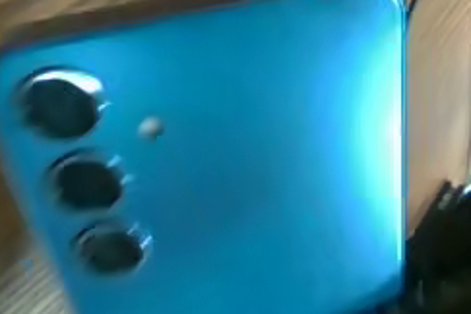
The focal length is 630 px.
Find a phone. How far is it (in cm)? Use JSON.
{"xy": [192, 113], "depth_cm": 11.2}
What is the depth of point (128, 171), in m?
0.115
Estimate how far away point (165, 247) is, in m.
0.127
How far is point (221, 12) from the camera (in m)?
0.104
